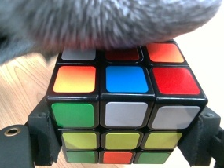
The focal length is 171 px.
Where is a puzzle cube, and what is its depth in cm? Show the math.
Pixel: (126, 107)
Edges: (51, 112), (206, 99)
Apparent span = √((206 − 51)² + (112 − 99)²) = 156 px
Physical span ≈ 6.1 cm
Depth = focal length × physical span ÷ apparent span = 171 × 6.1 ÷ 156 = 6.7 cm
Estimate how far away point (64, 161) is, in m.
0.149
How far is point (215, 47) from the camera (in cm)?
27.0
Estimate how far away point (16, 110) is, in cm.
18.0
